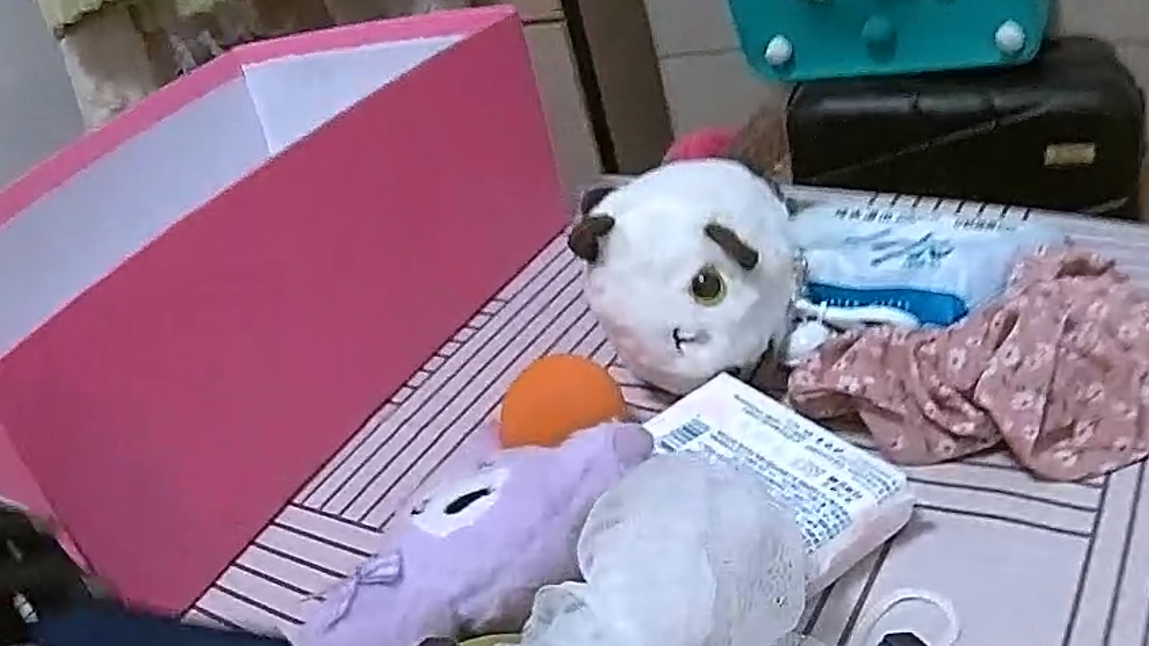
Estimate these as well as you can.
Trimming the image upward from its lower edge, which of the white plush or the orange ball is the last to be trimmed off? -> The white plush
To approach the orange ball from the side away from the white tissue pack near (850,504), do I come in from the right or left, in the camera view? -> Left
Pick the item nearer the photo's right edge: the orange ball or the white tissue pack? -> The white tissue pack
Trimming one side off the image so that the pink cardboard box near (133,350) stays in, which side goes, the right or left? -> Right
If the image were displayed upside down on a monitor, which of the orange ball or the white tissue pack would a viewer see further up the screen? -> The white tissue pack
